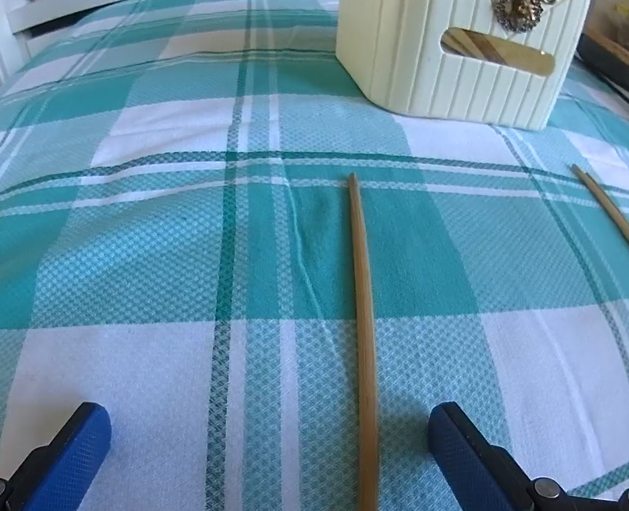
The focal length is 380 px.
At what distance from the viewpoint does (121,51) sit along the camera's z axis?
1.002 ft

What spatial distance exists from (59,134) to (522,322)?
27.9 cm

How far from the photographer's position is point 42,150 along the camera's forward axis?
0.618 ft

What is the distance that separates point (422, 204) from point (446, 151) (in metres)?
0.057

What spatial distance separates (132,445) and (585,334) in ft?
0.598

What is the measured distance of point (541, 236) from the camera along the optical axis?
0.558 feet

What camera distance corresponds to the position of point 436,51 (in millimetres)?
195

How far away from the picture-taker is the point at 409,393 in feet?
0.374

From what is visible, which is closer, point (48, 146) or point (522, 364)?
point (522, 364)

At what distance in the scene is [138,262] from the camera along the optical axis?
0.449ft

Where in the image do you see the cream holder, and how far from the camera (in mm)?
(455, 36), 189 mm

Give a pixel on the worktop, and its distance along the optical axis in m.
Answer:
[160,238], 0.145 m

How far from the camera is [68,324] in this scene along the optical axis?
0.116 m

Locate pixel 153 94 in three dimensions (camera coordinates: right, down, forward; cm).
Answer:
(-10.8, -11.7, 23.3)

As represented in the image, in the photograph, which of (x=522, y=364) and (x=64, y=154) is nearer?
(x=522, y=364)

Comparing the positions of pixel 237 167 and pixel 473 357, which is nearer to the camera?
pixel 473 357

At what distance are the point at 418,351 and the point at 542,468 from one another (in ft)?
0.211

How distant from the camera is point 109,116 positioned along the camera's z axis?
8.38 inches

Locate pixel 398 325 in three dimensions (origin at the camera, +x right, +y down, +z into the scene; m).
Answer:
(0.030, 0.024, 0.130)
